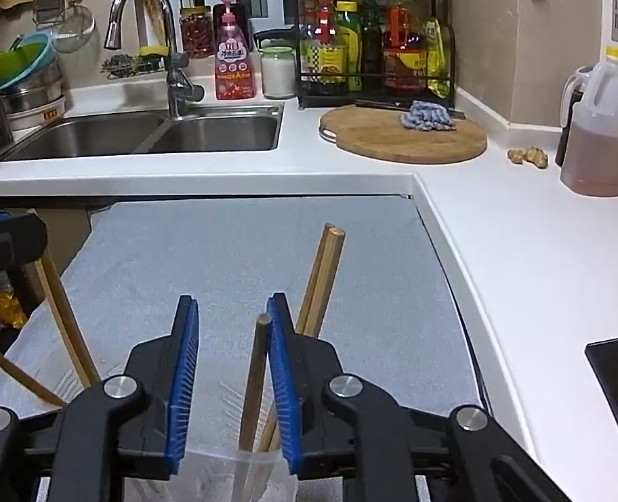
How far is the white counter at 534,265 from me, looking through this camera? (Unit: cm)
43.9 cm
is the camera less than 34 cm away from the spot at pixel 402,192
(Y/N)
N
closer to camera: the spot at pixel 511,194 or the spot at pixel 68,146?
the spot at pixel 511,194
Between the spot at pixel 511,194 and the white counter at 534,265, how far is it? (Unit: cm)
18.8 cm
